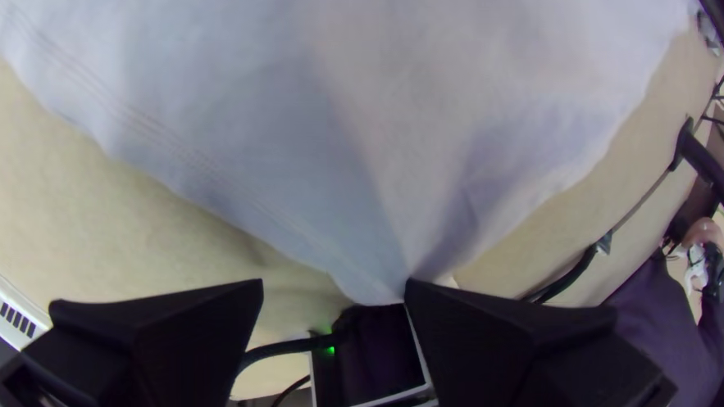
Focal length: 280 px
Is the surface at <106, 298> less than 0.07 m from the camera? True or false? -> false
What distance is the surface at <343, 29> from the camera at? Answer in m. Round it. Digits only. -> 0.06
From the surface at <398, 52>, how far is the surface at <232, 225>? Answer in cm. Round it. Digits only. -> 8
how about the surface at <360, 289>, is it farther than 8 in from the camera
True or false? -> false
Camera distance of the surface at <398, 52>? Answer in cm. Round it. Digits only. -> 7
